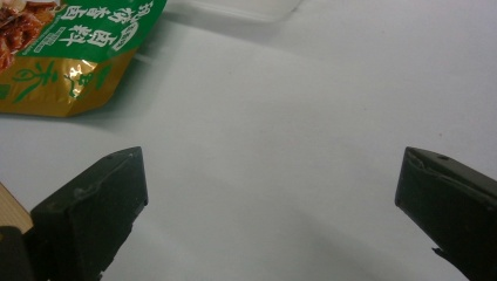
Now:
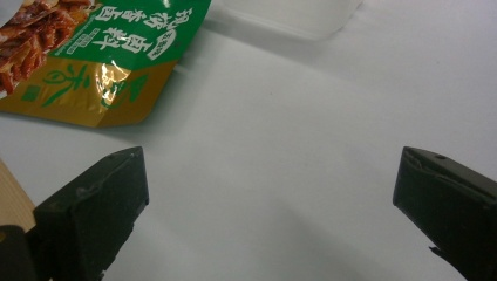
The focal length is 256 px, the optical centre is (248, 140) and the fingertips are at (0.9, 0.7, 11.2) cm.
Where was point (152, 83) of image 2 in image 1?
[115, 71]
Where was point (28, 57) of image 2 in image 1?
out of view
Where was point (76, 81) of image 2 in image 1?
[45, 77]
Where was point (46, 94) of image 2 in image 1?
[16, 91]
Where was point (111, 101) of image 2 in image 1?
[79, 92]
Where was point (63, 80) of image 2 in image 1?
[32, 77]
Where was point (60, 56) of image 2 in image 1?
[28, 55]
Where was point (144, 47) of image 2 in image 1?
[109, 41]
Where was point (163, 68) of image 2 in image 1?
[125, 57]
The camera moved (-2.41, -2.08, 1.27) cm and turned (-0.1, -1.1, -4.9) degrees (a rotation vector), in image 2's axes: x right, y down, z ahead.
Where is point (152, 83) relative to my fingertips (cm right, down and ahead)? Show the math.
In image 1: (115, 71)
Lens distortion: small
Corrected for the turn = (115, 71) rotated by (0.1, 1.1, 4.9) degrees = (127, 60)
Shift in x = 127 - 152 = -25 px
Pixels from centre = 127 - 248 = -121 px
Depth = (focal length * move right - pixels from centre * move ahead) / shift = (256 * (-2.41) - (-121) * 1.27) / (-25) = (-616.96 - (-153.67)) / (-25) = -463.29 / (-25) = 18.5 cm
Right of the camera = (x - centre x) * depth / focal length = (152 - 248) * 18.5 / 256 = -6.9 cm
Down from the camera = (y - centre y) * depth / focal length = (83 - 140) * 18.5 / 256 = -4.1 cm
Offset = (right, down, depth) - fingertips = (-6.9, -4.1, 18.5) - (0.9, 0.7, 11.2) = (-7.8, -4.8, 7.3) cm
If I closed now, would that point be between the fingertips? no
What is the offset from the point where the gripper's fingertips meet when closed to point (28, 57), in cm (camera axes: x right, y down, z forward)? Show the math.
In image 1: out of view, so can't triangulate
Depth ≈ 22.3 cm
Right of the camera ≈ -19.3 cm
Down from the camera ≈ -7.3 cm
Offset = (right, down, depth) - fingertips = (-19.3, -7.3, 22.3) - (0.9, 0.7, 11.2) = (-20.2, -8.0, 11.1) cm
If I closed now, would that point be between the fingertips? no
